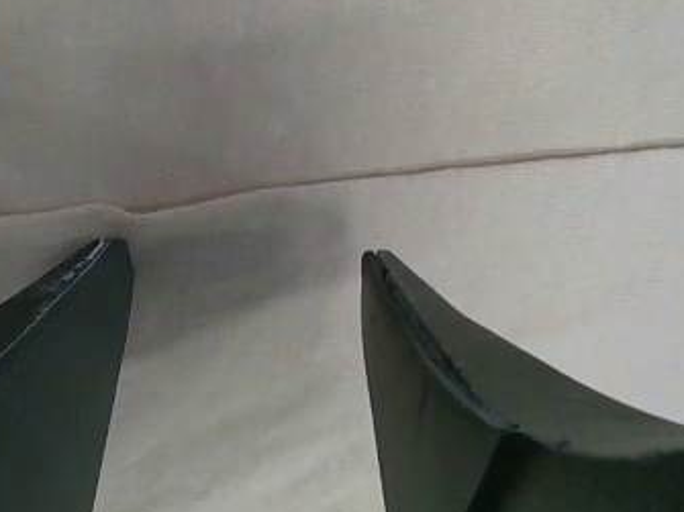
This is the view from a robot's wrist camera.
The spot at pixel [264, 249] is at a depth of 162 millimeters.
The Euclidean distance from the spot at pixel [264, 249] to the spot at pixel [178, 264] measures 18 millimeters.
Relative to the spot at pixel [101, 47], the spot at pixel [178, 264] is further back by 26 millimeters.
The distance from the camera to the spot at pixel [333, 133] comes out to 156 millimeters.
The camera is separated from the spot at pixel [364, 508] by 212 millimeters.
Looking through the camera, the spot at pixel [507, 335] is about 205 millimeters away.
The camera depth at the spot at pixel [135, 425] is 170 millimeters.
